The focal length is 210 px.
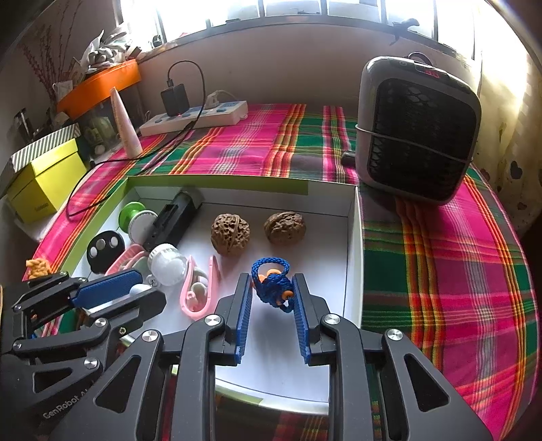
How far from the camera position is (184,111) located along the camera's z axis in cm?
36.9

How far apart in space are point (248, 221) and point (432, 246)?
16.4 centimetres

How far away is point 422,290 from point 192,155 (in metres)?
0.305

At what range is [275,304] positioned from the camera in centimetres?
11.3

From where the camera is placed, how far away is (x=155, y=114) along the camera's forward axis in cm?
49.0

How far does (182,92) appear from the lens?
0.342 meters

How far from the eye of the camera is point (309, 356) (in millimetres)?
65

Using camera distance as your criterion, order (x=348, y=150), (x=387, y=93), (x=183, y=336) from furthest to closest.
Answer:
(x=348, y=150) > (x=387, y=93) > (x=183, y=336)

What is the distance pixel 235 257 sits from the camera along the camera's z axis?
0.154 m

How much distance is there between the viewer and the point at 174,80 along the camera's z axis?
415 mm

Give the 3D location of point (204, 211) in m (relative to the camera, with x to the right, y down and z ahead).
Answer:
(-0.061, -0.015, 0.188)

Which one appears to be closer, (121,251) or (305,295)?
(305,295)

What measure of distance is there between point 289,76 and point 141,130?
0.362 metres

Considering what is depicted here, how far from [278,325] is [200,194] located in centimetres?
13.4

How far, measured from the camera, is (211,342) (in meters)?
0.069

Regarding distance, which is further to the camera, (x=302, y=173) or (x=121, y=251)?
(x=302, y=173)

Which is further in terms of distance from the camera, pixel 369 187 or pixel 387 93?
pixel 369 187

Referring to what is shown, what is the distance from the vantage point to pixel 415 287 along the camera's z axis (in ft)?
0.399

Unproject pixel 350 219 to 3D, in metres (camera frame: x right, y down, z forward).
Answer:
(0.062, -0.006, 0.152)

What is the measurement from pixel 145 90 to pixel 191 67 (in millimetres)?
168

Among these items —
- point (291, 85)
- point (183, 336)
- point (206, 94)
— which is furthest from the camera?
point (206, 94)

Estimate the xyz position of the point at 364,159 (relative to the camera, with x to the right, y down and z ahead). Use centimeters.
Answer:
(8.6, -6.1, 16.7)

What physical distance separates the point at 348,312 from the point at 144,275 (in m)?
0.157
